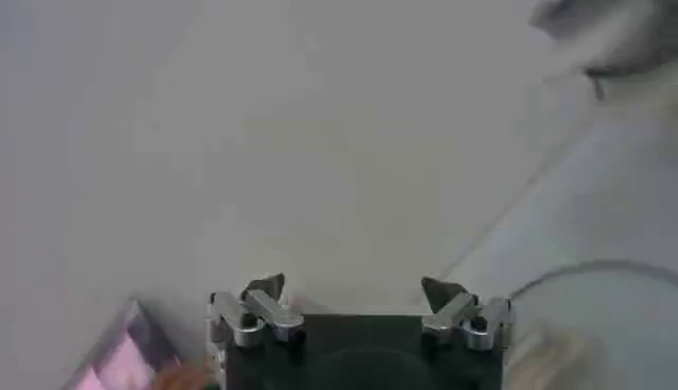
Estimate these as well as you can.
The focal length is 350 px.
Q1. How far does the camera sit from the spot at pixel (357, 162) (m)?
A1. Around 0.622 metres.

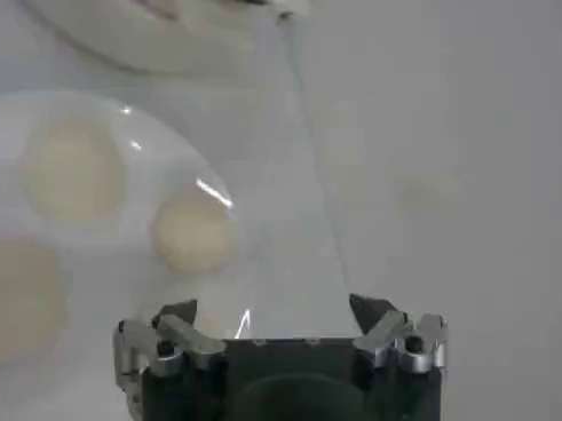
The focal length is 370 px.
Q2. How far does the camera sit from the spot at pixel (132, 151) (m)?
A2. Around 0.347 metres.

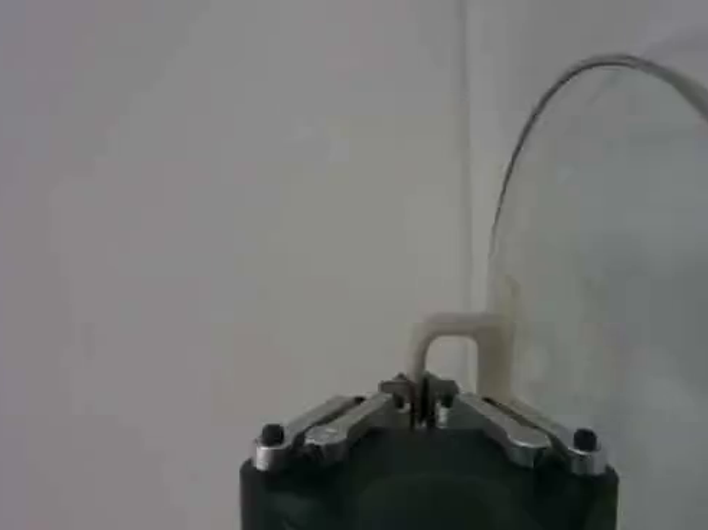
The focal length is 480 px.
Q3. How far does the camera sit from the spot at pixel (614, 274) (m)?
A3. Around 0.254 metres.

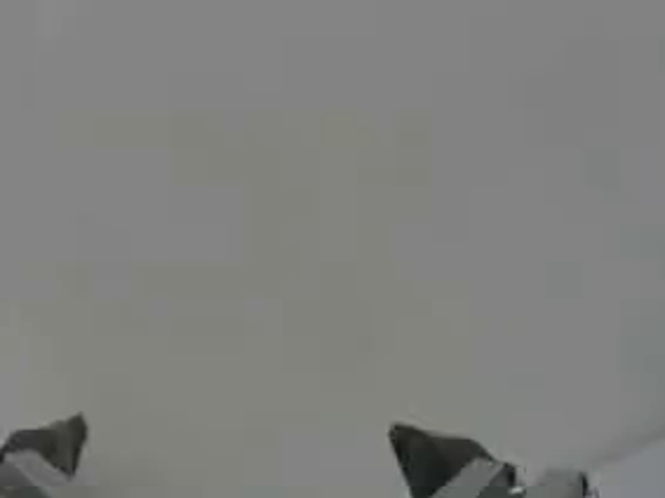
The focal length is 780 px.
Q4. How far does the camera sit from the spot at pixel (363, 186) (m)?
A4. Around 0.617 metres.

